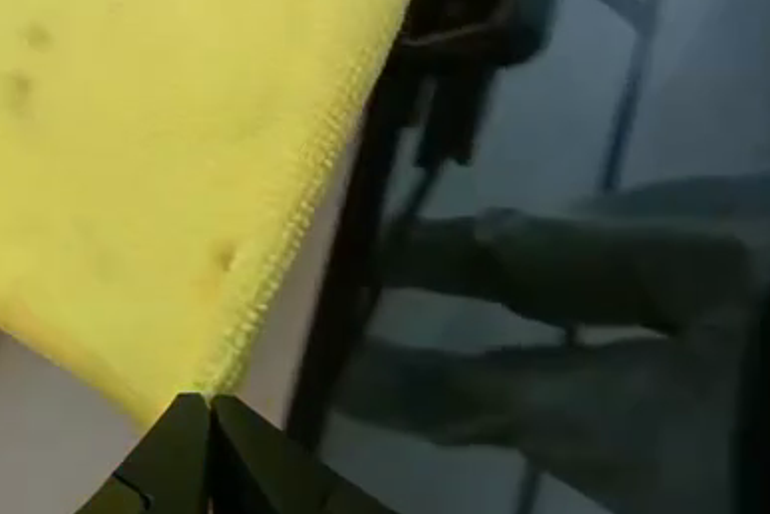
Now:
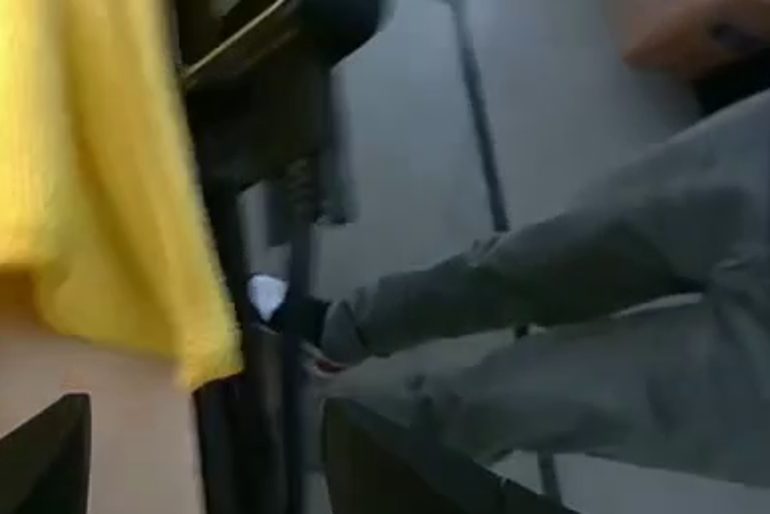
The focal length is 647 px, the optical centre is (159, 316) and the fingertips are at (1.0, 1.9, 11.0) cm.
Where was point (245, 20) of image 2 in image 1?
[458, 25]
